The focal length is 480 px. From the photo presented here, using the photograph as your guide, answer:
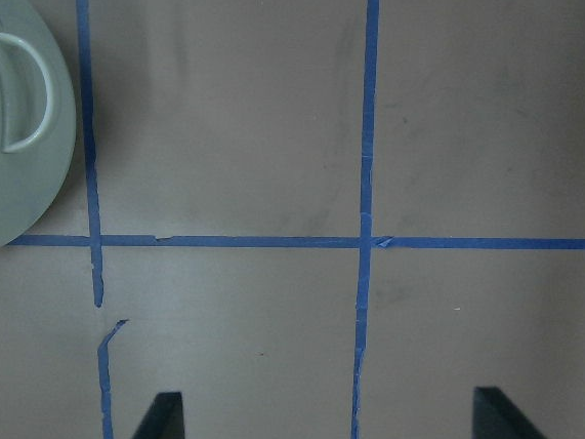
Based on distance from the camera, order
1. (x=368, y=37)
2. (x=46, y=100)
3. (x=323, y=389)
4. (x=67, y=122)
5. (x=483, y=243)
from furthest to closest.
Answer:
(x=323, y=389) > (x=483, y=243) > (x=368, y=37) > (x=67, y=122) > (x=46, y=100)

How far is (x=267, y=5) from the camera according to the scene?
1.286ft

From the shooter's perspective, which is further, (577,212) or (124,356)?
(124,356)

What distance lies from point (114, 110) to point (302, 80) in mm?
163

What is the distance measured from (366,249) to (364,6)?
20.3 cm

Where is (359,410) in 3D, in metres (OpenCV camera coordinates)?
(0.064, 0.184, 0.453)

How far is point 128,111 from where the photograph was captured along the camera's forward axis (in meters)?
0.408

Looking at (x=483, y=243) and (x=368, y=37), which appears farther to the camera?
(x=483, y=243)

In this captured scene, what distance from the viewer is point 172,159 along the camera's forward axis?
415mm

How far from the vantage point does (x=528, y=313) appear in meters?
0.434

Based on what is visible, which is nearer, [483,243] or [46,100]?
[46,100]

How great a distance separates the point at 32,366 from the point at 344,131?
368mm

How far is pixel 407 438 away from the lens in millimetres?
458

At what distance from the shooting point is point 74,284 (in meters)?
0.436

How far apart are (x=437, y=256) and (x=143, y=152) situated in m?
0.275

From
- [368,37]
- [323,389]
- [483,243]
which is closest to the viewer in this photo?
[368,37]

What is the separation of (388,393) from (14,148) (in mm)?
371

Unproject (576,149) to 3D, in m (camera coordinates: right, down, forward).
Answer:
(0.242, -0.060, 0.407)

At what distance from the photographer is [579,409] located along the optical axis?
0.450 m

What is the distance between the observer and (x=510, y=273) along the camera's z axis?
42.8cm

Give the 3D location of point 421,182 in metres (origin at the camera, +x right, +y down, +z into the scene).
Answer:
(0.112, -0.032, 0.414)

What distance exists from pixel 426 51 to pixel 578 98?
5.27 inches

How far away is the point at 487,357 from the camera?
44.2 cm
